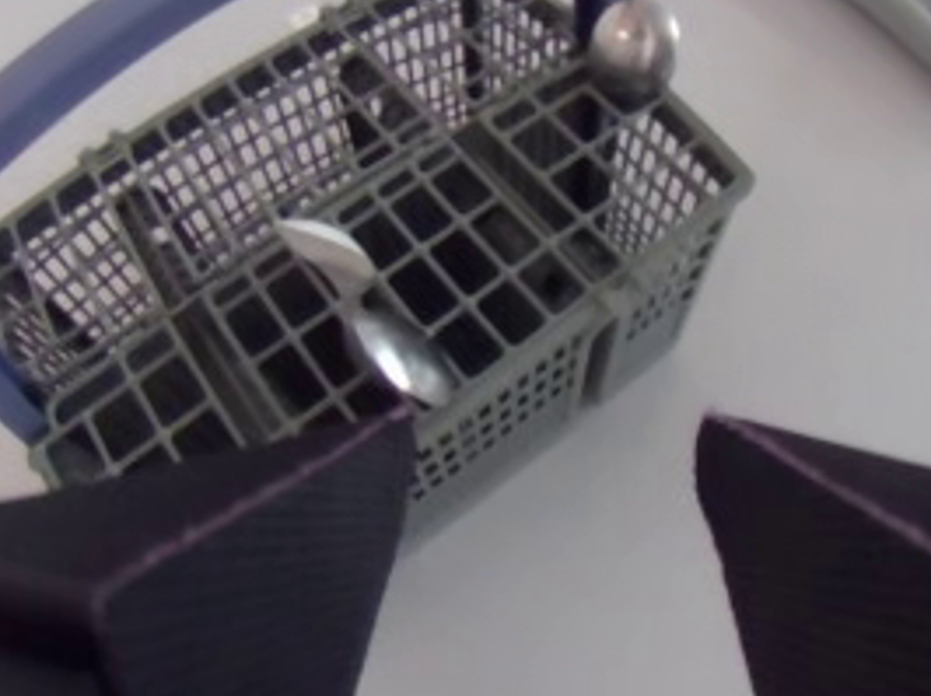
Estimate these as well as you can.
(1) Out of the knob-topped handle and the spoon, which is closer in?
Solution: The spoon
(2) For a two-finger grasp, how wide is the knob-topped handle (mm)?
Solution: About 28mm
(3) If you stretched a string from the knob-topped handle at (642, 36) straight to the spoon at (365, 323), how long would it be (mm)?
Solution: About 121mm
